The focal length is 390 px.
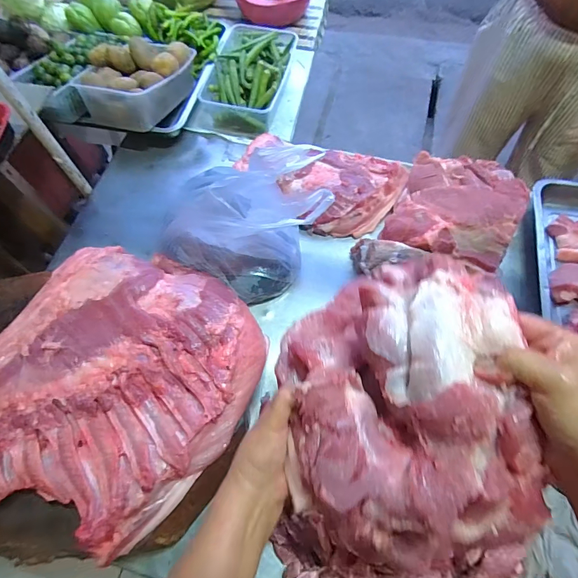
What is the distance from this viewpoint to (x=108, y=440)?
1.469 feet

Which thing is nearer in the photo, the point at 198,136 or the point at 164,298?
the point at 164,298

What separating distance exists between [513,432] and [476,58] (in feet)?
3.819

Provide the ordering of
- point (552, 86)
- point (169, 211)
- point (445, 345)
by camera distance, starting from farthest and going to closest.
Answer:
1. point (552, 86)
2. point (169, 211)
3. point (445, 345)

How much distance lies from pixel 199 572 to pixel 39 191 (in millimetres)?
1430

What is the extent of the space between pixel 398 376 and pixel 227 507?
7.37 inches

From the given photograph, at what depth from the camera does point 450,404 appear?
0.930 ft

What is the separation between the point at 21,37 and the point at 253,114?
0.503 metres

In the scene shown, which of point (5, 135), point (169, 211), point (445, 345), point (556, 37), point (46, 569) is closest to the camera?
point (445, 345)

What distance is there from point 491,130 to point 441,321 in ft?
3.470

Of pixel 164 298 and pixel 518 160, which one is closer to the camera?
pixel 164 298

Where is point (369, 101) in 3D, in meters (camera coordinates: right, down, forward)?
(0.402, -0.937, 1.934)

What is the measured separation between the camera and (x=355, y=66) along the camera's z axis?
6.658 feet

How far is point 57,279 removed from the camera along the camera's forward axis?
0.536 m

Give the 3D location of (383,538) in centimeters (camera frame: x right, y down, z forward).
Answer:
(7.9, 21.0, 32.5)

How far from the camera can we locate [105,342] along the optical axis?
1.641ft

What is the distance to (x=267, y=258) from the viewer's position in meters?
0.626

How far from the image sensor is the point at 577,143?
1.037m

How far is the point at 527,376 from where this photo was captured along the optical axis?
0.897 ft

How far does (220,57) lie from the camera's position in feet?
2.687

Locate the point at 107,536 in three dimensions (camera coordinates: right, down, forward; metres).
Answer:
(-0.190, 0.260, 0.405)

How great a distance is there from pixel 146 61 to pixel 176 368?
2.049 ft

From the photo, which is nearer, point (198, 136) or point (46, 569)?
point (198, 136)
